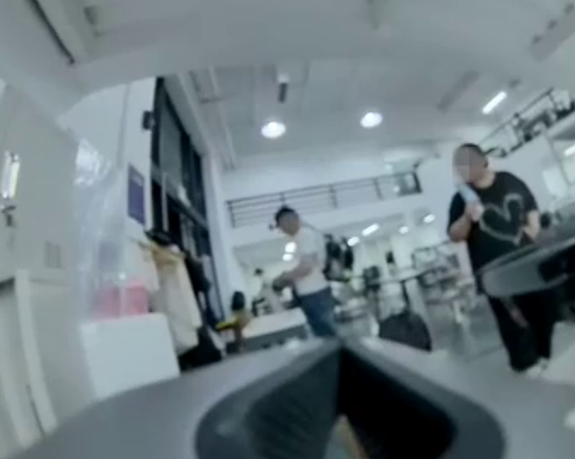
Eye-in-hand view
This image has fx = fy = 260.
distance from camera to the spot at <490, 115>:
5.32 m
the spot at <132, 16> or the spot at <251, 91> in front:
the spot at <132, 16>
nearer to lens (the spot at <154, 212> / the spot at <115, 159>):
the spot at <115, 159>
depth to the spot at <227, 275>:
6.01 m
